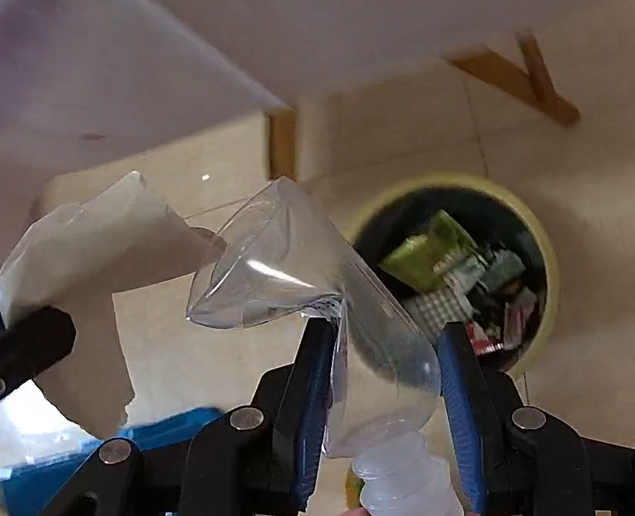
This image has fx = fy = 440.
the depth at pixel (164, 175) in inches? Return JSON. Answer: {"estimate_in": 38.0}
What depth would a depth sensor at the camera report for pixel (506, 446) in inches? Return JSON. Answer: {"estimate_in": 2.7}
From the camera, how far is pixel (314, 154) in inches? Return JSON. Answer: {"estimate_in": 31.3}
